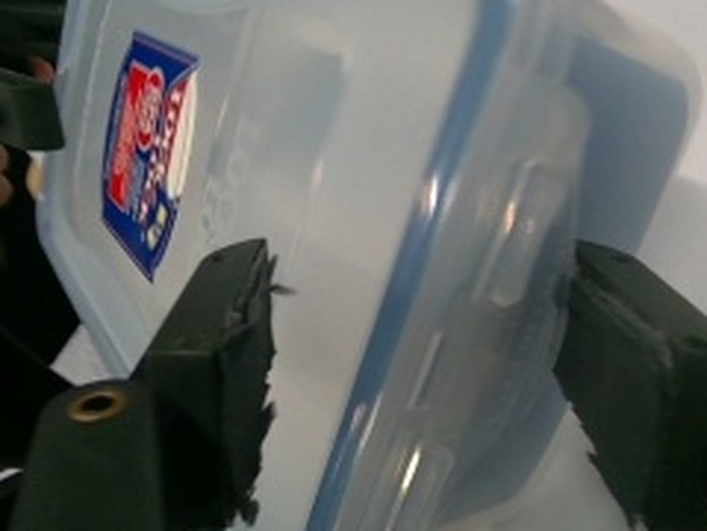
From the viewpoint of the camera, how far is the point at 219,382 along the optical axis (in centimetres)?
6.8

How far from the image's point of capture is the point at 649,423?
71 mm

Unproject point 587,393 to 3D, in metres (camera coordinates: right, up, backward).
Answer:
(0.032, -0.017, -0.086)

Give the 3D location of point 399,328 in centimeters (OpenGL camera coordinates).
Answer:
(0.6, -0.8, -8.0)

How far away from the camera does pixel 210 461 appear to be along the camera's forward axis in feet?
0.233

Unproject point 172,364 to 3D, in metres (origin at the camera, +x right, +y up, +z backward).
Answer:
(-0.019, -0.010, -0.068)

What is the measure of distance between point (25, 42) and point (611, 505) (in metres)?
0.262

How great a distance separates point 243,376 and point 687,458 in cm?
5.0

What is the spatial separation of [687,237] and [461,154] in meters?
0.098

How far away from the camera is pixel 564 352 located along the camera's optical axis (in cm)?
9.4

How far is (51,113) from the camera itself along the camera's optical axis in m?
0.203

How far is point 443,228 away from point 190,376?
0.033m

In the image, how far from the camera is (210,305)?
0.252ft

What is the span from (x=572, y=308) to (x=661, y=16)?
12.1cm

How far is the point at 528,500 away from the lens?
0.151 m

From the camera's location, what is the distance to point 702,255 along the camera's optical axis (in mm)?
144

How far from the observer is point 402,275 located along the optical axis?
79 millimetres
